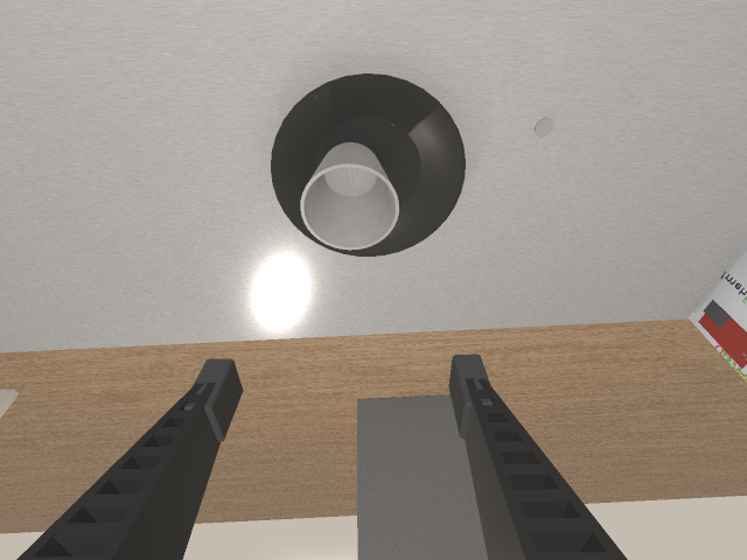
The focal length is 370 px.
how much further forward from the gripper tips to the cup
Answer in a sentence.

The forward offset of the cup from the gripper's fingertips along the gripper's axis is 11.5 inches.

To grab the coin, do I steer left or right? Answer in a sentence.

Relative to the end effector, the coin falls on the right.

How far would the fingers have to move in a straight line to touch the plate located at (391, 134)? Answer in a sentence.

Right now, the plate is 11.7 inches from the gripper tips.

